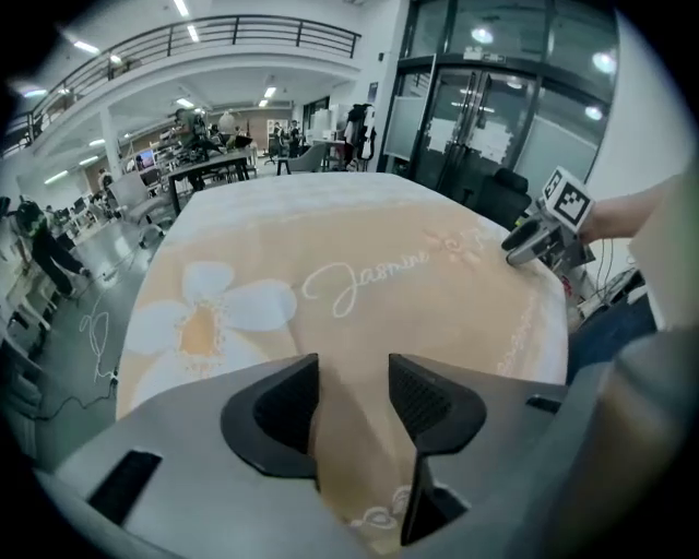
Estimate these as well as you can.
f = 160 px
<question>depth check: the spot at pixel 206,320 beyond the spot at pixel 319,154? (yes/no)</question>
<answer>No</answer>
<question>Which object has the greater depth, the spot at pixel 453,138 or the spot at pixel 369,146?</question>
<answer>The spot at pixel 369,146</answer>
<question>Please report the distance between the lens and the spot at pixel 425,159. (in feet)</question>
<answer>8.5 feet</answer>
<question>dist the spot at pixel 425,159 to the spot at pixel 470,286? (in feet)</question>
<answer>11.4 feet</answer>
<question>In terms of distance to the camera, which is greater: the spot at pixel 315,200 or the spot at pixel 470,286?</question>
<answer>The spot at pixel 315,200</answer>
